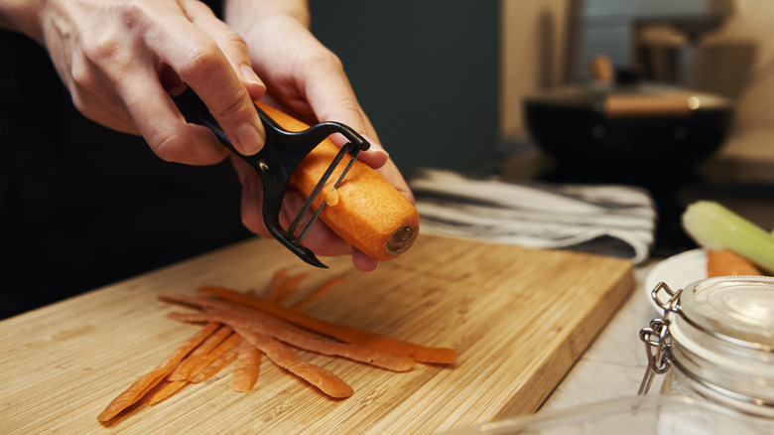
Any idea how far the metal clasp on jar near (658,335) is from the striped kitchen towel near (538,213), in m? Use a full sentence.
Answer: The distance from the metal clasp on jar near (658,335) to the striped kitchen towel near (538,213) is 0.399 m.
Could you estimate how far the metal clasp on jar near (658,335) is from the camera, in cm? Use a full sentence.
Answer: The metal clasp on jar near (658,335) sits 44.6 cm from the camera.
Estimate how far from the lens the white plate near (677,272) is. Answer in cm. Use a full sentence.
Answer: The z-distance from the camera to the white plate near (677,272) is 61.6 cm.
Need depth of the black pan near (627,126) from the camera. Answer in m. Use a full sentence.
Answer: The distance from the camera to the black pan near (627,126) is 1.028 m.
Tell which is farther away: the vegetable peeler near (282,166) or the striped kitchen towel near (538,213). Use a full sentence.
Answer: In terms of distance to the camera, between the vegetable peeler near (282,166) and the striped kitchen towel near (538,213) the larger belongs to the striped kitchen towel.
